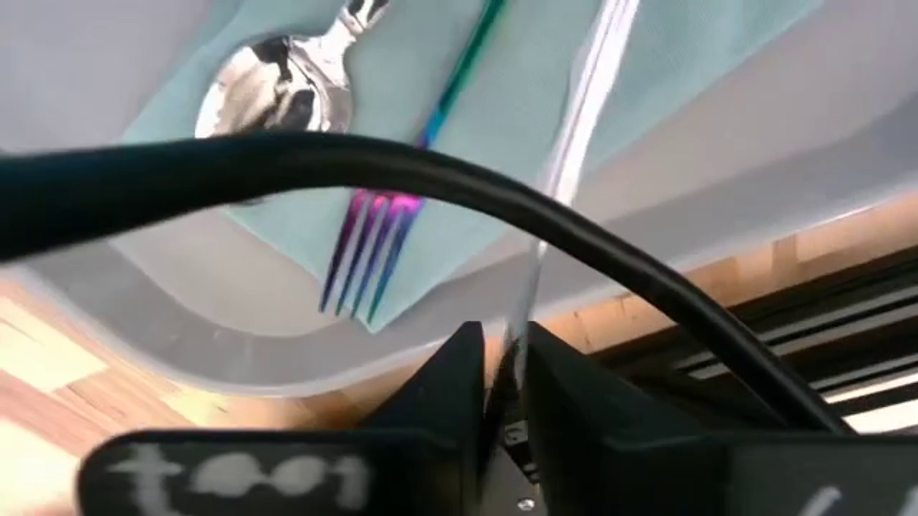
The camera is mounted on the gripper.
In 3D, how far are the fingertips from the rainbow fork @ (387, 228)? Answer: 92mm
If we only count the gripper's forward direction, how far is the spoon @ (280, 86) from the fingertips? Answer: 56mm
Give the two-axis move, ignoring depth, that centers the gripper on the spoon @ (280, 86). Answer: 66mm left; 58mm up
Is the robot's tool lined up with the silver knife @ (575, 129), allowing 31mm of error? Answer: nope
How far into the scene is the silver knife @ (575, 129), counting from the camera? Answer: 166mm
